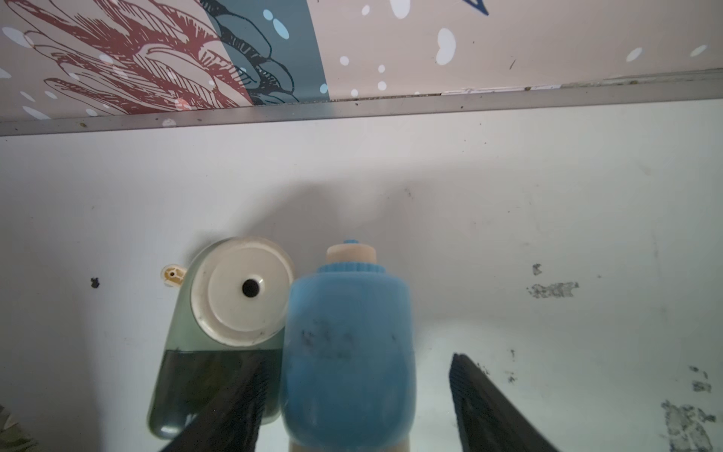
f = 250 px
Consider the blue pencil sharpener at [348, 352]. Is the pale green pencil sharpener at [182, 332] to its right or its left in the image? left
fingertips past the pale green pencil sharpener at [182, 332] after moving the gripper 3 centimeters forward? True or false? true
